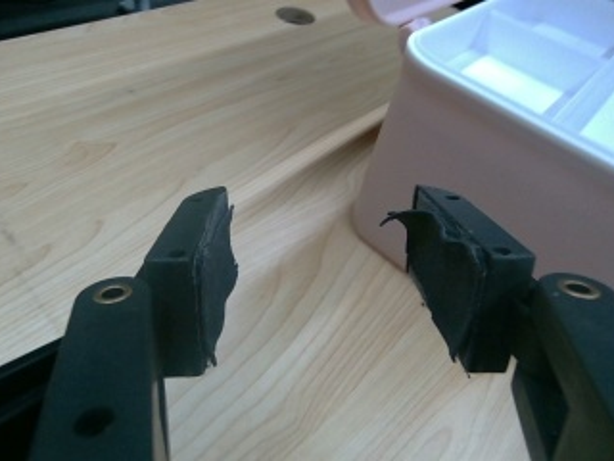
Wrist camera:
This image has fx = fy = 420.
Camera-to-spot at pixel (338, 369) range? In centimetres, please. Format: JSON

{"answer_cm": 22.3}

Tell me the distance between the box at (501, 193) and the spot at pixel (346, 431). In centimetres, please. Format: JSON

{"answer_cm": 13.6}

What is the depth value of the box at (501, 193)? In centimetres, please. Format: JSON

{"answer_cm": 19.6}

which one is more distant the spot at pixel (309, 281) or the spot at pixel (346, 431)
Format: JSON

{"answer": "spot at pixel (309, 281)"}

